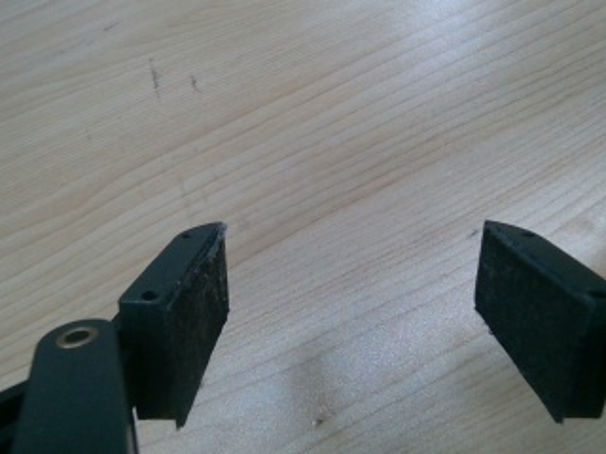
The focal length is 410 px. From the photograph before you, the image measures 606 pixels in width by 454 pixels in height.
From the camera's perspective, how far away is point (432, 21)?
8.28 inches

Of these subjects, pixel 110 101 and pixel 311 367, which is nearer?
pixel 311 367

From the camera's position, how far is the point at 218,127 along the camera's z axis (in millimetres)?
207

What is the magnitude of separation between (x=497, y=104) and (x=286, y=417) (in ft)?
0.498

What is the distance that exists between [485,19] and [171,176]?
0.570ft

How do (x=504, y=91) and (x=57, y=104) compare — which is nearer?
(x=504, y=91)

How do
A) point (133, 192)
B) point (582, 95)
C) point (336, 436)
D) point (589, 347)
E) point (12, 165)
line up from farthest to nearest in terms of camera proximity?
point (12, 165) > point (133, 192) > point (582, 95) > point (336, 436) > point (589, 347)

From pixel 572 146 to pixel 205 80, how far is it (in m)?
0.181

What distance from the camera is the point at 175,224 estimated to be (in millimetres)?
183

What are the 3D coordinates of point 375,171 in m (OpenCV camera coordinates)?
(0.031, -0.024, 0.173)

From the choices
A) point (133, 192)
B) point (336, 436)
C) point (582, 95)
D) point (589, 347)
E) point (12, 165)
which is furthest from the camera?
point (12, 165)

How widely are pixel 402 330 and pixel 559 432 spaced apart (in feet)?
0.171

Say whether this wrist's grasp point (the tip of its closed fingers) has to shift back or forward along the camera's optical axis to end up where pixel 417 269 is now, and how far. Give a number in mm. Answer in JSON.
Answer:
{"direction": "forward", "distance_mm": 35}

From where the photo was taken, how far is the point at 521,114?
0.560 ft

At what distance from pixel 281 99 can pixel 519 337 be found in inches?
6.31

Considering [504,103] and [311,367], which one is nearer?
[311,367]

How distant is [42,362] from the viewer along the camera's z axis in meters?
0.062

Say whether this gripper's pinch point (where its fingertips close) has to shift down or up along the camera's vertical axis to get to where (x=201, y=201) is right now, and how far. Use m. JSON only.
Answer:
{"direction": "up", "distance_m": 0.019}

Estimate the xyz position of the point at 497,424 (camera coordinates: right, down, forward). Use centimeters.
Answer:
(5.8, 5.9, 12.0)

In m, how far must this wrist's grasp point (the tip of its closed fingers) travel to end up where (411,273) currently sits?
0.045

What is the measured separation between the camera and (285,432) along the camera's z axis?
13.2cm

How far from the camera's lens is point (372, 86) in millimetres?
198

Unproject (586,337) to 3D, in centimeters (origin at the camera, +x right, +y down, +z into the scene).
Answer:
(4.6, 1.8, 6.6)

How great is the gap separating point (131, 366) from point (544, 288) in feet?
0.248

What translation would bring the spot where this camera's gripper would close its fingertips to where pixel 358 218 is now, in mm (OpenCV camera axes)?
(10, -11, 51)

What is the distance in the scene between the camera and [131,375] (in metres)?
0.071

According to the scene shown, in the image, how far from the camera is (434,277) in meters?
0.146
